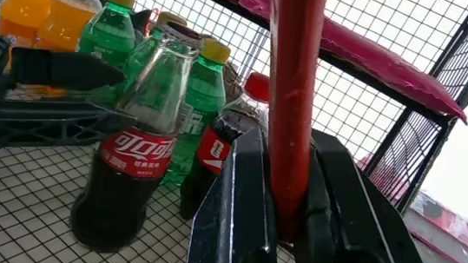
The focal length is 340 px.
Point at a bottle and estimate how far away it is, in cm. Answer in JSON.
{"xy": [131, 168], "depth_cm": 24.0}
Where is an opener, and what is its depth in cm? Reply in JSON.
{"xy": [297, 55], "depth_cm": 5.8}
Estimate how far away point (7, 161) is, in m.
0.293
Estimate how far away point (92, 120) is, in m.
0.208
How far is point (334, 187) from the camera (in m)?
0.066
